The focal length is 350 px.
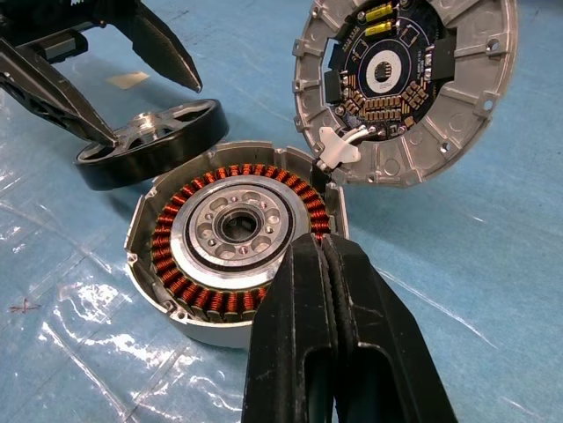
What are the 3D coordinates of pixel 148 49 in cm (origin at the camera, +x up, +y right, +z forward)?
(9.7, -7.7, 20.3)

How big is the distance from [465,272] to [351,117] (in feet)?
0.306

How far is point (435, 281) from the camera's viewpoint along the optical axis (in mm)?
166

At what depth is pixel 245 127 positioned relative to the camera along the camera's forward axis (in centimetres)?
24.2

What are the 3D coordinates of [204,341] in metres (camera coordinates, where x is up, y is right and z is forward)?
(-0.051, -0.029, 0.138)

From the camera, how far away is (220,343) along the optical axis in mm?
137

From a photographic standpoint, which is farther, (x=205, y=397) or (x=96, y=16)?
(x=96, y=16)

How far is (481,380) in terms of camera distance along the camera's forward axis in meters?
0.140

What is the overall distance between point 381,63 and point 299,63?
0.042 meters

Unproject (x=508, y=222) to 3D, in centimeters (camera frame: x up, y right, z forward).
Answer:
(-0.4, 12.3, 18.3)

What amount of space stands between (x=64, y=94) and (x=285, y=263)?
13.4cm

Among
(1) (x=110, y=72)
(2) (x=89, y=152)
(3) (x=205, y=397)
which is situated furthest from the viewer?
(1) (x=110, y=72)

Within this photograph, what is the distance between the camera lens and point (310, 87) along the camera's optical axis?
0.537 feet

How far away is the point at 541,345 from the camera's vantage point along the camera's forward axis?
14.7 cm

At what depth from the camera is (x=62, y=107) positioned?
0.492 feet

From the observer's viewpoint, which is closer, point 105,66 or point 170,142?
point 170,142

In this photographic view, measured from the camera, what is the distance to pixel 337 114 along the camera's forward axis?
15.9 cm

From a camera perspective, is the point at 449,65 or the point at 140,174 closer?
the point at 449,65

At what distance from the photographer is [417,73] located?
5.14 inches

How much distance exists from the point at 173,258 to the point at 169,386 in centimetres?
5.5

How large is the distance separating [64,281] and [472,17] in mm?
213

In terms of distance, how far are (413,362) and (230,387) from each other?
0.357 feet

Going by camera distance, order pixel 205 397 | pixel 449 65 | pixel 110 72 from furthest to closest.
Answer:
pixel 110 72 → pixel 205 397 → pixel 449 65
